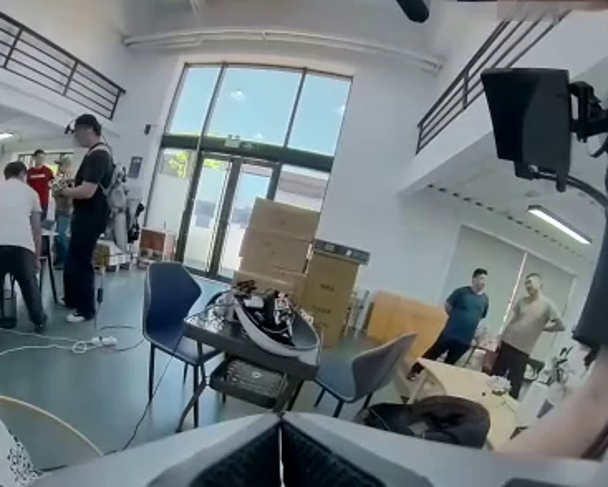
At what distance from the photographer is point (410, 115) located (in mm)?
3936

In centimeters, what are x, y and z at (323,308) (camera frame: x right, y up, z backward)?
(23.7, -74.4, -279.6)

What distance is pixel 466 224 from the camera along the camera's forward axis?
12.807ft

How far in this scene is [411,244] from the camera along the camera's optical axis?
396.4cm

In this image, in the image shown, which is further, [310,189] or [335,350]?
[310,189]

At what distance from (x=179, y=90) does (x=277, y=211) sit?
3.968m

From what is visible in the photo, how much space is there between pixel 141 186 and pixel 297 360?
4800 mm

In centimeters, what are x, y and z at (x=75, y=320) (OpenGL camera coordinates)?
(-201.9, -62.2, -160.3)

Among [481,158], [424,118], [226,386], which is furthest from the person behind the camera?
[424,118]

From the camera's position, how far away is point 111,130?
161.40 inches

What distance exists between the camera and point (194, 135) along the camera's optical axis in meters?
4.468

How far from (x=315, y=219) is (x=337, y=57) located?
11.030 ft

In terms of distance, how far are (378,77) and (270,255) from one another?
3.660 meters

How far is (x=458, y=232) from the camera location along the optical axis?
392.1cm

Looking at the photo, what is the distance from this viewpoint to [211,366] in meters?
1.199

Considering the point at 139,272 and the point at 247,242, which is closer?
the point at 247,242

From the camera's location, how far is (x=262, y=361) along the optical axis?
0.905 m

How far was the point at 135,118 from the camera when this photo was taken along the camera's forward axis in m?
4.232

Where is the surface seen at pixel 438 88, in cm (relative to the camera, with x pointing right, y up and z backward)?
(219.8, 255.2, -366.2)

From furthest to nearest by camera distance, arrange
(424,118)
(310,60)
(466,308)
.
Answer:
(310,60) > (424,118) > (466,308)

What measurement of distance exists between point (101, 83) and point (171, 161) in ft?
7.331

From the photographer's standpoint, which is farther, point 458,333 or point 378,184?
point 378,184

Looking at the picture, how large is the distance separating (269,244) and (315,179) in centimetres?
207.9
